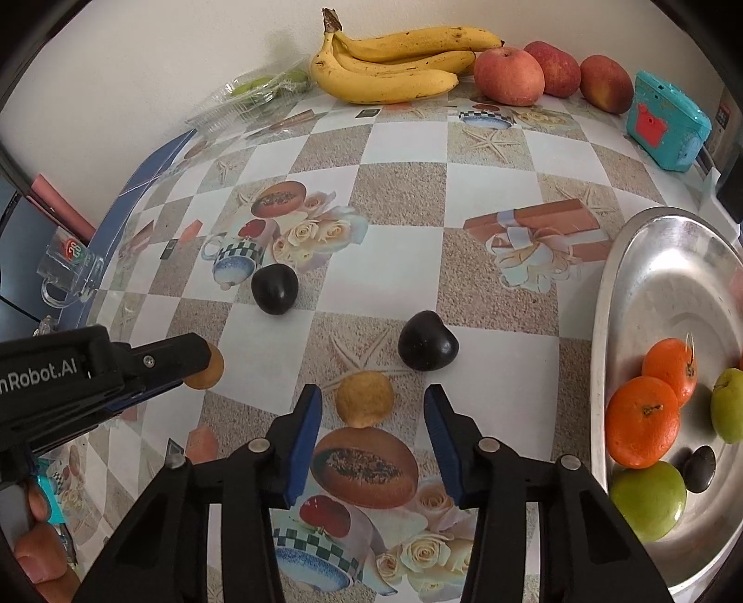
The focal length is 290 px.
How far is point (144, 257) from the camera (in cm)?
24.6
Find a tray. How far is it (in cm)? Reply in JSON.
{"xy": [604, 325], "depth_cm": 8.7}
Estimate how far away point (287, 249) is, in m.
0.18
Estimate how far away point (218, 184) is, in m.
0.25
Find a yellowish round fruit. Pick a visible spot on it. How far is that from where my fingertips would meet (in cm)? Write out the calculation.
Where the fingertips would meet: at (372, 397), depth: about 12.9 cm
Yellowish round fruit: at (365, 399), depth: about 11.5 cm
Ahead = object depth - fingertip depth = 11.5 - 12.9 = -1.4 cm
Right of the fingertips: about -0.3 cm
Down from the fingertips: about -0.3 cm
Straight-line distance = sqrt(ahead^2 + right^2 + down^2) = sqrt((-1.4)^2 + (-0.3)^2 + (-0.3)^2) = 1.5 cm
